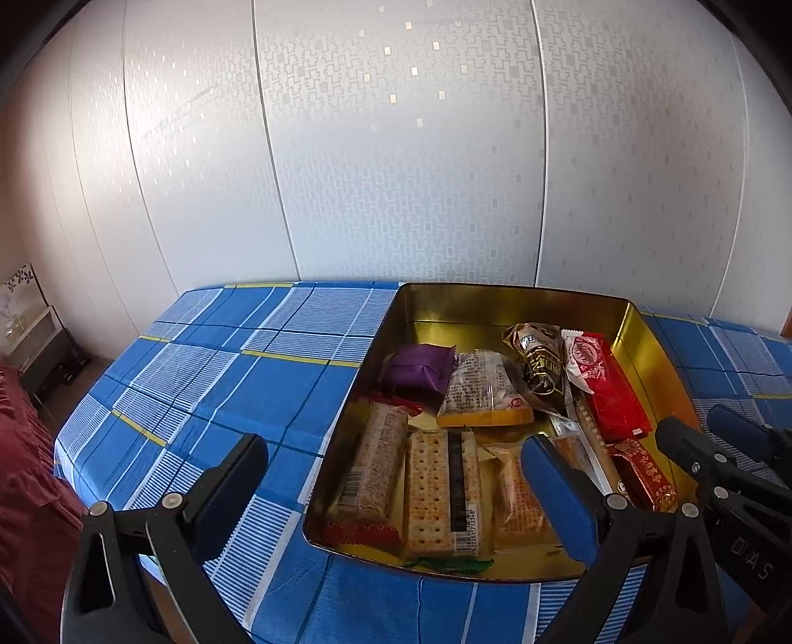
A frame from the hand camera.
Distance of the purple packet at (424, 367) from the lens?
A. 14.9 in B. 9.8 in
B.
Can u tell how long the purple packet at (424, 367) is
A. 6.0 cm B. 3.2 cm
A.
